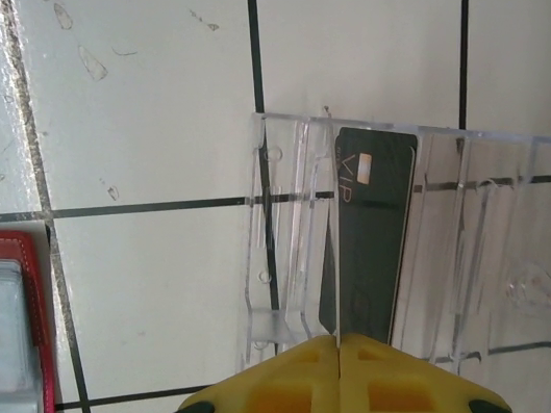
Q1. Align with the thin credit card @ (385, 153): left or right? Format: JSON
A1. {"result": "right"}

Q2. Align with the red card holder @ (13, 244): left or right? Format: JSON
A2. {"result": "left"}

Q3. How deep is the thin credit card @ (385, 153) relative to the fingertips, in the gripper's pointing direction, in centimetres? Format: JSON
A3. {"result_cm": 4.0}

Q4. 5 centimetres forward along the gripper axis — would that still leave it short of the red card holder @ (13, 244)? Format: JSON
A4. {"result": true}

